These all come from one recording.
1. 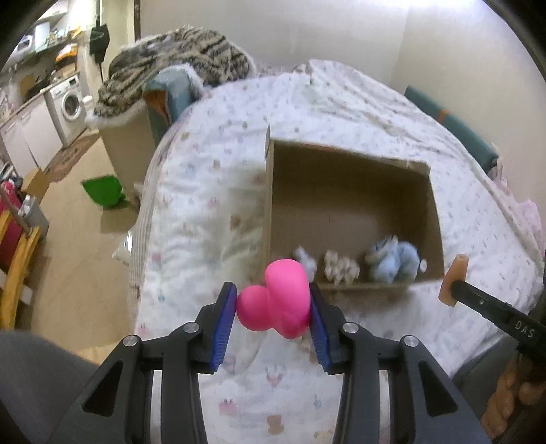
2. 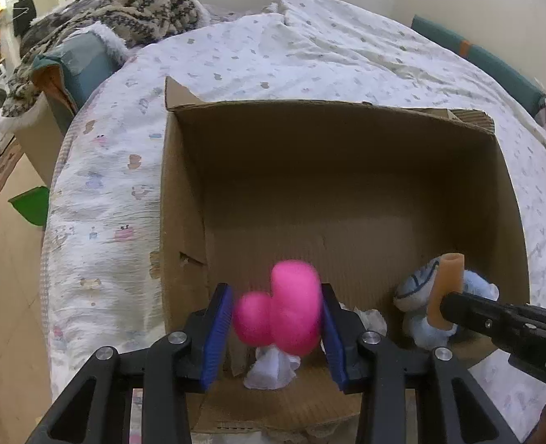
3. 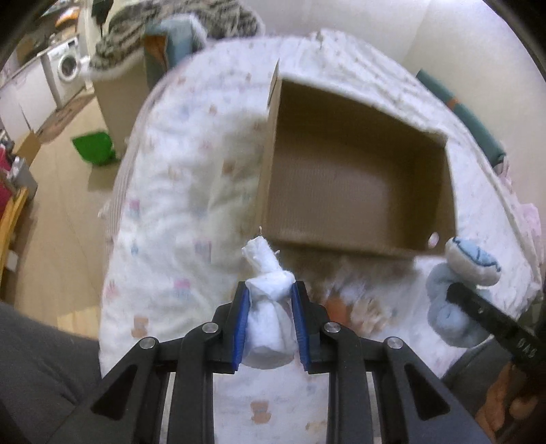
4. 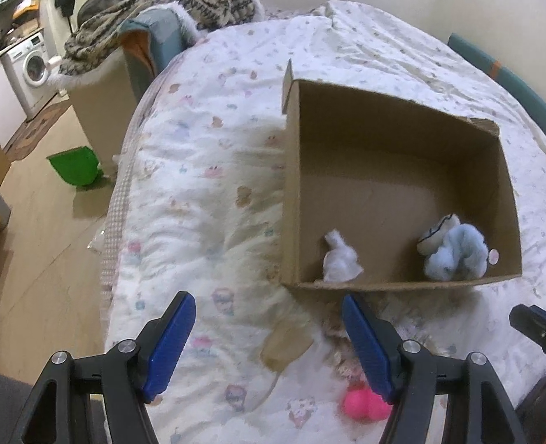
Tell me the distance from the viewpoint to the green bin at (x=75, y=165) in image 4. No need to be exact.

798 mm

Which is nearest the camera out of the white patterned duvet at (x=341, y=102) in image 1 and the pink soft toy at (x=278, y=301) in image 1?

The pink soft toy

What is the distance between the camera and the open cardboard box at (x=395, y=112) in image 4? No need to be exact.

231 mm

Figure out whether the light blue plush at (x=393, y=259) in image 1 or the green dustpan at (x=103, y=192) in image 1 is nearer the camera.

The light blue plush

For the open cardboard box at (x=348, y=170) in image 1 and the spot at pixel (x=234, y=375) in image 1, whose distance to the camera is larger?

The open cardboard box at (x=348, y=170) in image 1

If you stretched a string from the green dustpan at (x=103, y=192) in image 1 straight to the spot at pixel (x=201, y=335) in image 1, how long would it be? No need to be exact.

1158 mm

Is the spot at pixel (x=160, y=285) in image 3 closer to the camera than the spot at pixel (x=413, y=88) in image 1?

Yes

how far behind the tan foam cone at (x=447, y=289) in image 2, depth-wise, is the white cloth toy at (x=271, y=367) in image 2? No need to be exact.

25 mm

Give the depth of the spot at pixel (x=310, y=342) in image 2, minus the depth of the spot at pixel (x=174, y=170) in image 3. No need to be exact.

-171 mm

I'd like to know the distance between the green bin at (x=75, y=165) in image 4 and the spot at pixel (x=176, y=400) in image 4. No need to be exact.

1038 mm

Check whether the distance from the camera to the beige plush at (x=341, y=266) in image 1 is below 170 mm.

No

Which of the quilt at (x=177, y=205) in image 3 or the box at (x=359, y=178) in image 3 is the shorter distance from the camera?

The quilt

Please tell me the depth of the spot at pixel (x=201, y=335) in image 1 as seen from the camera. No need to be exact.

74 mm

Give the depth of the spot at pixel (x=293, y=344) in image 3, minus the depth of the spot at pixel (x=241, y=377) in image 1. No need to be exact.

-119 mm

